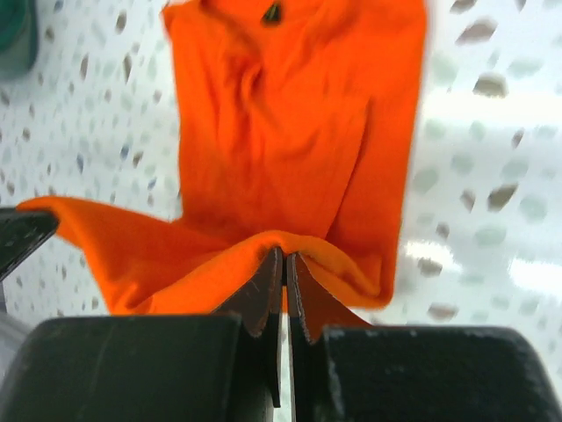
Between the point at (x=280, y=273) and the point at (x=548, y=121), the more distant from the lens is the point at (x=548, y=121).
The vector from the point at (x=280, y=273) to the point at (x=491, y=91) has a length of twenty centimetres.
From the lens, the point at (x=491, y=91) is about twenty-two centimetres away.
